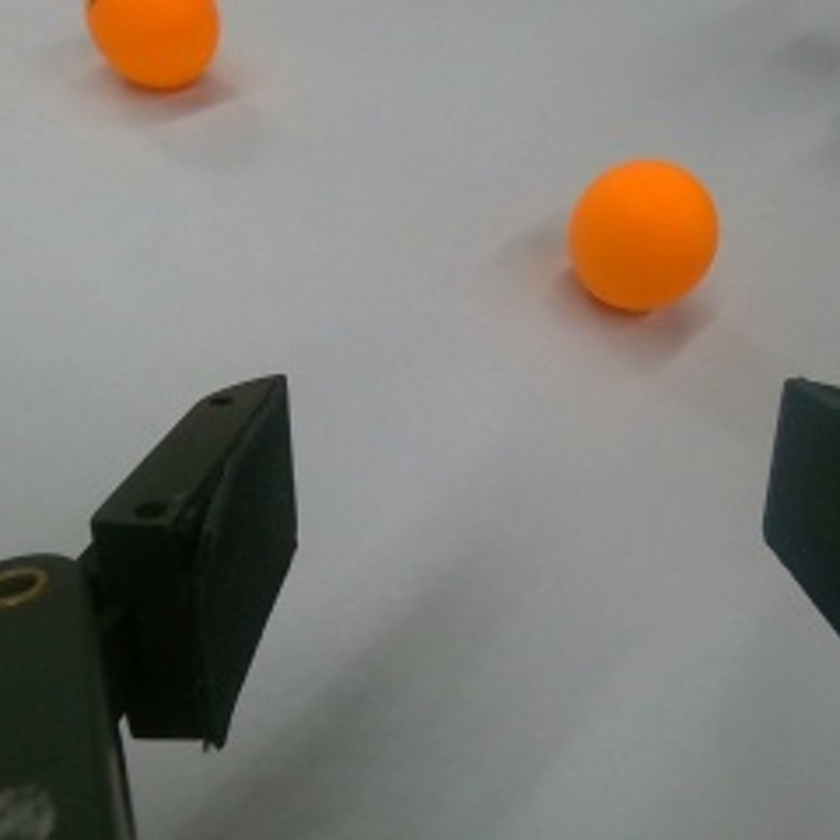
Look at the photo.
Input: Determine whether the orange ball at (642,222) is wider than 2cm. Yes or no?
Output: yes
Input: In this picture, how far from the camera is the orange ball at (642,222)? Tell me briefly.
Output: The estimated depth of the orange ball at (642,222) from the camera is 19.1cm.
